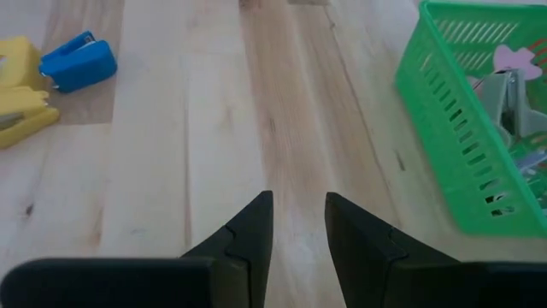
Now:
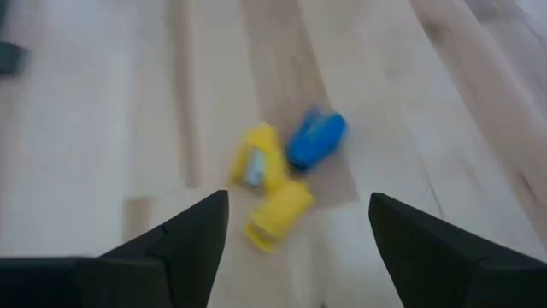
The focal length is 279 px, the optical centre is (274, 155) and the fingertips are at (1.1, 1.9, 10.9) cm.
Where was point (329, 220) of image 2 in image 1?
[69, 135]
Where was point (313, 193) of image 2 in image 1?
[55, 105]
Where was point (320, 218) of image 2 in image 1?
[60, 132]
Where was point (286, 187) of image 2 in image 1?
[12, 90]
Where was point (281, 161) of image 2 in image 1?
[25, 70]
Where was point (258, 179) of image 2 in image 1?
out of view
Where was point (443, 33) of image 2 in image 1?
[253, 2]
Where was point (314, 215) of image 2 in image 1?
[56, 128]
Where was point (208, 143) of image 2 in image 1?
out of view
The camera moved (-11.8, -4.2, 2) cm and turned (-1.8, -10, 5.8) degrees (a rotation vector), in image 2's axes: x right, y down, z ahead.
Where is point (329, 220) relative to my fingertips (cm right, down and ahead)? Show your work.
Same point in image 1: (69, 135)
Lens distortion: small
With the camera's turn undone = (69, 135) rotated by (1.8, 10, -5.8) degrees = (135, 145)
Parallax in x = 135 − 329 = -194 px
Pixels from centre = 135 − 274 = -139 px
Depth = (focal length × move right − pixels from centre × move ahead) / parallax = (279 × (-11.8) − (-139) × 2) / (-194) = (-3292.2 − (-278)) / (-194) = -3014.2 / (-194) = 15.5 cm
Right of the camera = (x − centre x) × depth / focal length = (329 − 274) × 15.5 / 279 = 3.1 cm
Down from the camera = (y − centre y) × depth / focal length = (220 − 155) × 15.5 / 279 = 3.6 cm
From the fingertips = (right, down, depth) − fingertips = (3.1, 3.6, 15.5) − (1.1, 1.9, 10.9) = (2.0, 1.7, 4.6) cm
Would closing now pinch that exact spot? no
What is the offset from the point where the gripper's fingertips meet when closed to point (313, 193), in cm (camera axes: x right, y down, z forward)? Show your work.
Same point in image 1: (55, 105)
Lens distortion: small
With the camera's turn undone = (55, 105) rotated by (1.8, 10, -5.8) degrees = (120, 120)
Parallax in x = 120 − 313 = -193 px
Pixels from centre = 120 − 274 = -154 px
Depth = (focal length × move right − pixels from centre × move ahead) / parallax = (279 × (-11.8) − (-154) × 2) / (-193) = (-3292.2 − (-308)) / (-193) = -2984.2 / (-193) = 15.5 cm
Right of the camera = (x − centre x) × depth / focal length = (313 − 274) × 15.5 / 279 = 2.2 cm
Down from the camera = (y − centre y) × depth / focal length = (193 − 155) × 15.5 / 279 = 2.1 cm
From the fingertips = (right, down, depth) − fingertips = (2.2, 2.1, 15.5) − (1.1, 1.9, 10.9) = (1.1, 0.2, 4.6) cm
Would closing now pinch that exact spot? no
